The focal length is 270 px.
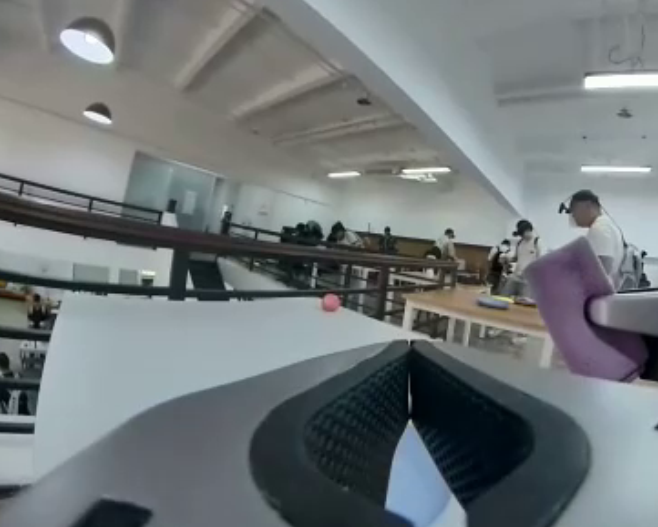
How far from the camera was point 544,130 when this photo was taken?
138.52 inches

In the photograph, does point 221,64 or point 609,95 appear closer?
point 609,95

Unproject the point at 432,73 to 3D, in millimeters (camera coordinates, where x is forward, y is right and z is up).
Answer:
(2004, 877, 1727)

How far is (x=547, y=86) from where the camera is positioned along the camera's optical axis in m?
2.60

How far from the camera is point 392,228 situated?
6532 millimetres

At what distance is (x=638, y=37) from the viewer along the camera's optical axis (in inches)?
44.59

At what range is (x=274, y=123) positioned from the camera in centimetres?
633.2

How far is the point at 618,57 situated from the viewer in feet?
5.04

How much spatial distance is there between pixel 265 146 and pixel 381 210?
355.2 centimetres

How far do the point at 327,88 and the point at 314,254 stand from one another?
167.98 inches

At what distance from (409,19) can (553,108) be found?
10.286ft

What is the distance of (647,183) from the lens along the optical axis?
2.94 meters

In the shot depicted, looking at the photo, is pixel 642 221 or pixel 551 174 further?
pixel 551 174

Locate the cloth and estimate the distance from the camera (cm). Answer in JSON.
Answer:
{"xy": [567, 289], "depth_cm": 16.0}

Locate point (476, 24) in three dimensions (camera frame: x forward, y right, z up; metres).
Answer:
(2.153, 1.595, 2.803)

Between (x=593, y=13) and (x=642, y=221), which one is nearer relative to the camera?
(x=593, y=13)

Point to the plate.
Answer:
(412,480)

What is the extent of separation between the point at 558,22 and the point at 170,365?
4075 mm

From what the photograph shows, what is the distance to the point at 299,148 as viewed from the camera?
7182 mm
